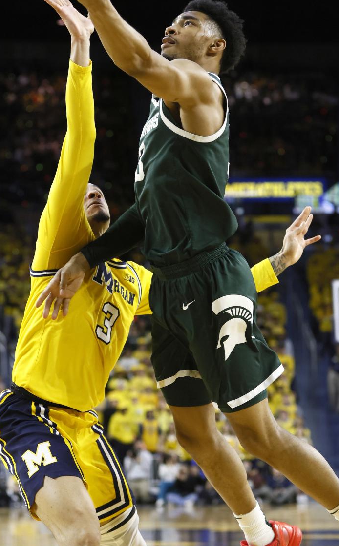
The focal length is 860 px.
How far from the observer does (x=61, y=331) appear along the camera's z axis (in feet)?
13.5

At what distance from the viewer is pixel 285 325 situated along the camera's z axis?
1645cm

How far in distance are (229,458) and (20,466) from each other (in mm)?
1004

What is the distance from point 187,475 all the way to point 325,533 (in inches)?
155

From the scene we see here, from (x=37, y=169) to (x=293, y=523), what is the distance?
11.7 m

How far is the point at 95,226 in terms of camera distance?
4.56 metres

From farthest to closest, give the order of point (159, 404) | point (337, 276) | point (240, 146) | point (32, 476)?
point (240, 146) → point (337, 276) → point (159, 404) → point (32, 476)

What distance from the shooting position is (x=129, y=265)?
4.66 meters

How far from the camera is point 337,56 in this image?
882 inches

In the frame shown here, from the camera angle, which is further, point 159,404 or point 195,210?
point 159,404

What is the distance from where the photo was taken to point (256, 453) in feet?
12.6

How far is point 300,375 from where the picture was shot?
15.7 m

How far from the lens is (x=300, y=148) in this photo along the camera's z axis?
69.8ft

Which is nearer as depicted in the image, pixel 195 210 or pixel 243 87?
pixel 195 210

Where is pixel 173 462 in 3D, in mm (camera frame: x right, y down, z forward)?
(64, 2864, 13041)

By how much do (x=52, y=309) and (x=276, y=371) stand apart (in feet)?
3.54

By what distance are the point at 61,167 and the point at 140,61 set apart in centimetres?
94

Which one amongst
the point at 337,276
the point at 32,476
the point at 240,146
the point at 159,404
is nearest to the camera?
the point at 32,476

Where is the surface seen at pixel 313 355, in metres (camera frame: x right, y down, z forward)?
(2.66, 1.52, 15.89)

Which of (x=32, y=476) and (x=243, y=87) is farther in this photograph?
(x=243, y=87)

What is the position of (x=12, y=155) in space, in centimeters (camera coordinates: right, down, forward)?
(-365, -274, 2009)

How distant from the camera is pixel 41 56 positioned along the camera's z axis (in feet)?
72.3

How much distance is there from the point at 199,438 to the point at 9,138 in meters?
17.3
